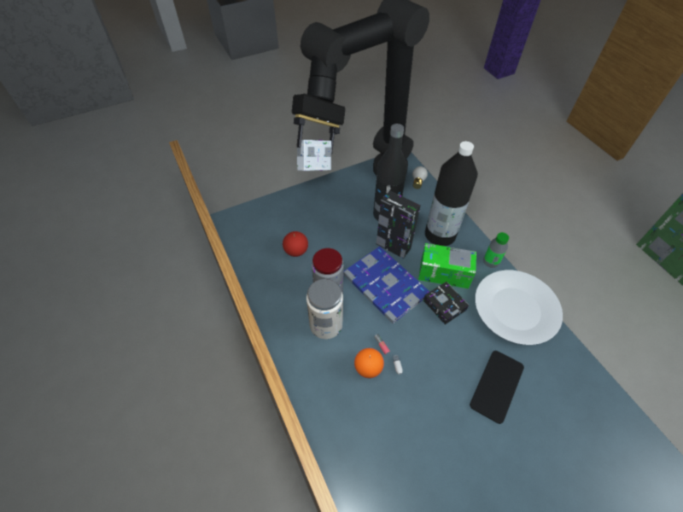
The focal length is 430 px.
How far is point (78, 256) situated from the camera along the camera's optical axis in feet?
6.57

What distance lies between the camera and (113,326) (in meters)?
1.79

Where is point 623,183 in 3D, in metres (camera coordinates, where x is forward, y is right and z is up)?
(2.296, 1.493, 0.382)

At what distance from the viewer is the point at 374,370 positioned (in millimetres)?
929

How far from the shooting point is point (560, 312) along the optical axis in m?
1.05

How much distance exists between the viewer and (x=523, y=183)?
2293mm

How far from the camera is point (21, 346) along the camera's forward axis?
1.74m

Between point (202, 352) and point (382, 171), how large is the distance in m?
1.09

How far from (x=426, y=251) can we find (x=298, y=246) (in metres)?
0.33

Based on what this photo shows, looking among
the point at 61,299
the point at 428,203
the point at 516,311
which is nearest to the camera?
the point at 516,311

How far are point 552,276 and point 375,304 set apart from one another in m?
1.24

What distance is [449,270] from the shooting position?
1064mm

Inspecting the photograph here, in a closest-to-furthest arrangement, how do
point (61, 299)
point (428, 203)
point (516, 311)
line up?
point (516, 311)
point (428, 203)
point (61, 299)

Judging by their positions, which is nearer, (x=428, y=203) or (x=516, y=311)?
(x=516, y=311)

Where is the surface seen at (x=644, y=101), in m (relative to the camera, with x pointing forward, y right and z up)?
(2.150, 1.499, 0.763)

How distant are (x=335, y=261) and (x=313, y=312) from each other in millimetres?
129

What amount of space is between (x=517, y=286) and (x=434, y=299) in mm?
230

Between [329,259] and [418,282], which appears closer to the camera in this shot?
[329,259]

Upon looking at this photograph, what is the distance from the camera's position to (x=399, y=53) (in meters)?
1.01

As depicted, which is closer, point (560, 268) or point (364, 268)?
point (364, 268)

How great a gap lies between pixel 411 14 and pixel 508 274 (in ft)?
2.15

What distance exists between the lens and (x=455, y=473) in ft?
2.81

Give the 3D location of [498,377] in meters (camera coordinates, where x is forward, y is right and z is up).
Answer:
(0.963, 0.348, -0.270)
